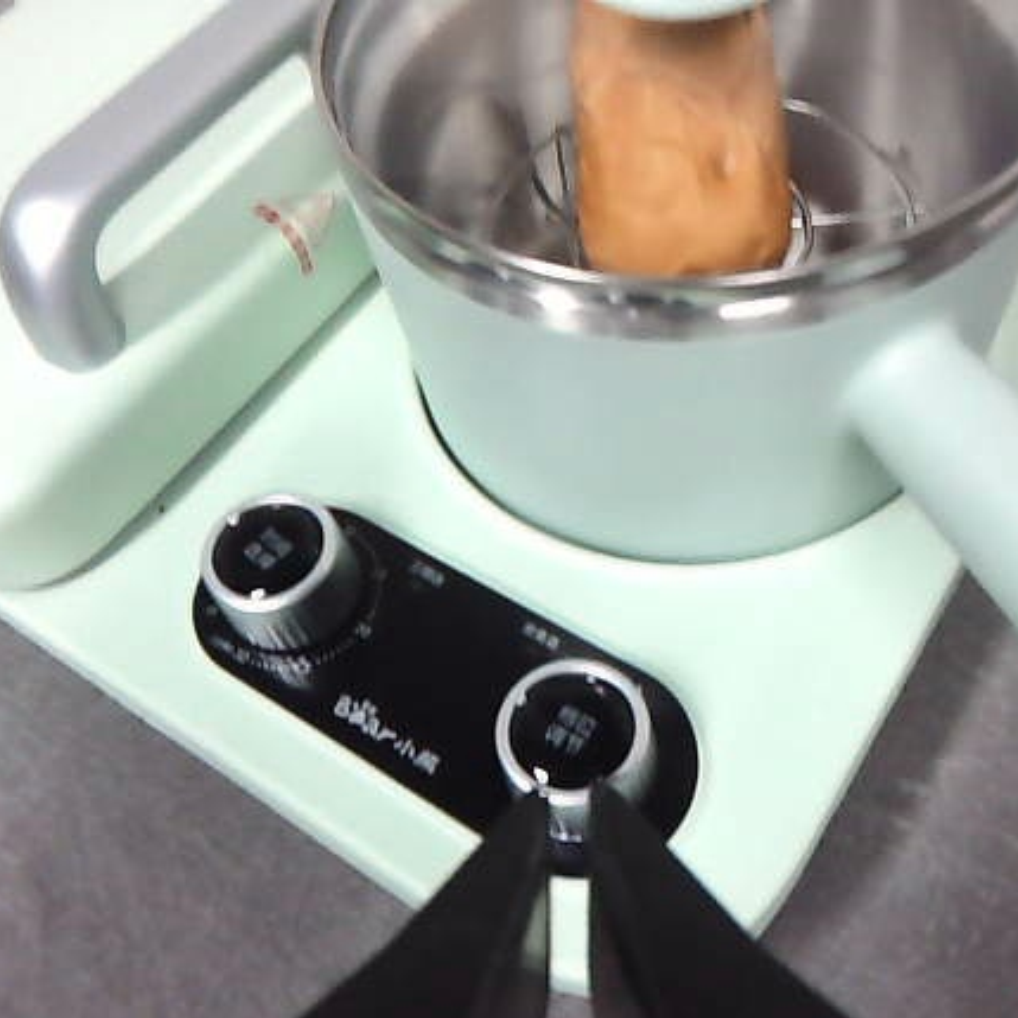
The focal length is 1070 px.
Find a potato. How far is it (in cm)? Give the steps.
Position in the image: (677, 155)
Edge pixels: (576, 141), (784, 130)
Apparent size = sqrt((784 - 576)^2 + (141 - 130)^2) = 208 px
Physical size ≈ 4.6 cm
Depth = focal length * physical size / apparent size = 1070 * 4.6 / 208 = 23.7 cm
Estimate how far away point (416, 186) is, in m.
0.262
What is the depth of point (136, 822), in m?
0.302
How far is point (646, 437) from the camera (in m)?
0.220
